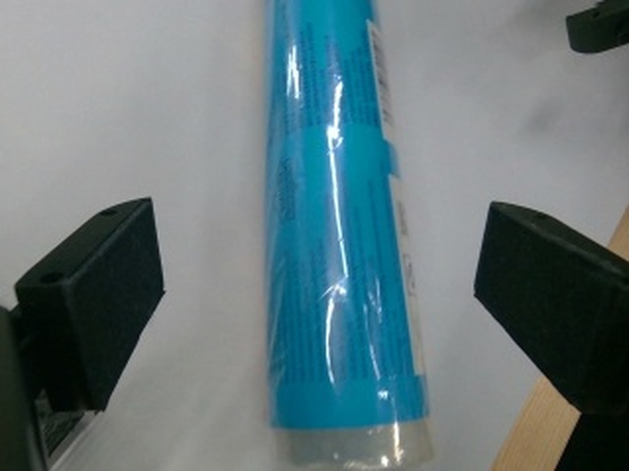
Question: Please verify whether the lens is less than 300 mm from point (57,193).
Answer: yep

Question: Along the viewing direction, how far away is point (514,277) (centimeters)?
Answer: 9.4 cm

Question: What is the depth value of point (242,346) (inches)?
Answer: 7.6 in

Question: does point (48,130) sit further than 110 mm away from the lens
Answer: yep

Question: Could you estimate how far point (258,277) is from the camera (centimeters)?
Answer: 20.1 cm

